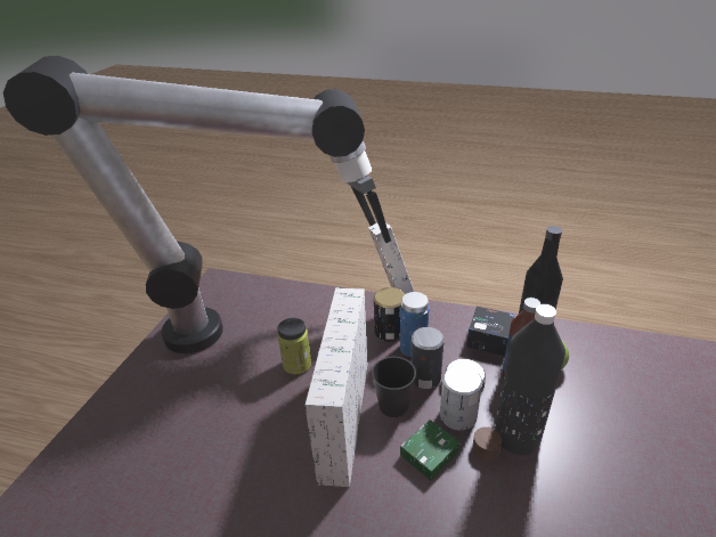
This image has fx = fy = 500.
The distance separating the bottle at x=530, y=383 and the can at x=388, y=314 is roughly 39 cm.
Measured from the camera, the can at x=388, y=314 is 112 cm away.
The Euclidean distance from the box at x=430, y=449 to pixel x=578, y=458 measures 27 cm.
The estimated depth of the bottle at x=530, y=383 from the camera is 81 cm.
